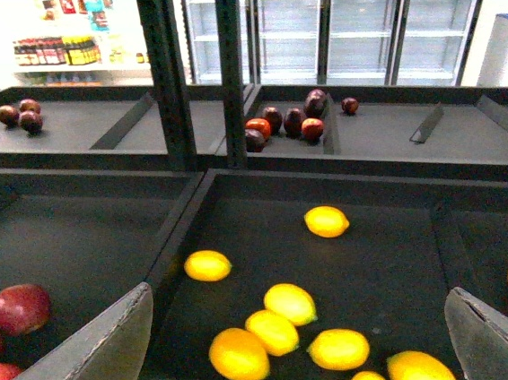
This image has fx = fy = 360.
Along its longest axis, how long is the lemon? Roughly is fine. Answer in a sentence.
A ruler laid along the lemon would read about 9 centimetres.

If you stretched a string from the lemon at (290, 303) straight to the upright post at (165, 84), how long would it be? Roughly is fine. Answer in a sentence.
The estimated distance from the upright post to the lemon is 56 centimetres.

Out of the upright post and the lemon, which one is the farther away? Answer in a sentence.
Seen from the camera, of the upright post and the lemon the further one is the upright post.

